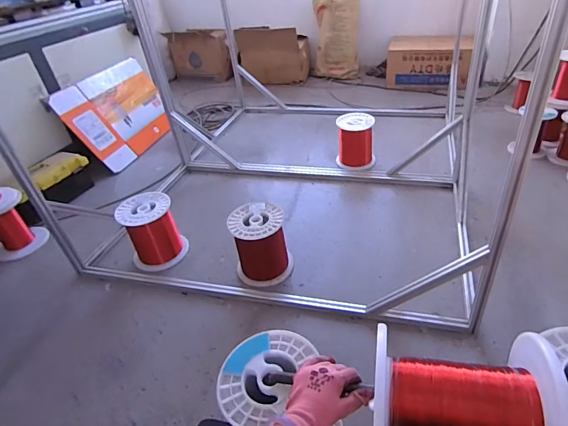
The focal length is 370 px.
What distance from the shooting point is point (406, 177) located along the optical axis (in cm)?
172.8

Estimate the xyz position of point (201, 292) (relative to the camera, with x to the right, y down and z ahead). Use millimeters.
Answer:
(-290, 284, 1368)

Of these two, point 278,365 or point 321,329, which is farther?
point 321,329

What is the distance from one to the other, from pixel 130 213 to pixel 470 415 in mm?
1259

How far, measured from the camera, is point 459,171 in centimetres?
150.9

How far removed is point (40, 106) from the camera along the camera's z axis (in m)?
1.97

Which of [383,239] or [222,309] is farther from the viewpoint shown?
[383,239]

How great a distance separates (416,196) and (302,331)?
2.724 feet

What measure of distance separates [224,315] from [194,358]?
16.3cm

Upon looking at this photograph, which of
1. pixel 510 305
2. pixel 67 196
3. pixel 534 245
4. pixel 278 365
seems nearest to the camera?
pixel 278 365

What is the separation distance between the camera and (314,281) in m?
1.34

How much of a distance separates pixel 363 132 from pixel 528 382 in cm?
146.2

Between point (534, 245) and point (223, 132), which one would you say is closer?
point (534, 245)

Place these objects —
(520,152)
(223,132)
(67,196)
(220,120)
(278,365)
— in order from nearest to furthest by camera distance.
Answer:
(278,365), (520,152), (67,196), (223,132), (220,120)

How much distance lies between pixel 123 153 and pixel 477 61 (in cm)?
187.5

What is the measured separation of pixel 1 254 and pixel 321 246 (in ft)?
4.32

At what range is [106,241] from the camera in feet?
5.32

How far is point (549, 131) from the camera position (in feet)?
5.69

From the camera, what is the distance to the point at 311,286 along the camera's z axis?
1.33 meters

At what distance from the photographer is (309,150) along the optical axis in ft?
6.93

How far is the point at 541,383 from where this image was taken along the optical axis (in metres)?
0.47

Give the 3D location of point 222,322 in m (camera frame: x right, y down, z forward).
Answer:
(-0.198, 0.360, 1.256)

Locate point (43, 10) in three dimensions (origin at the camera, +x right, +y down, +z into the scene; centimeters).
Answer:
(-124.4, -105.7, 204.1)
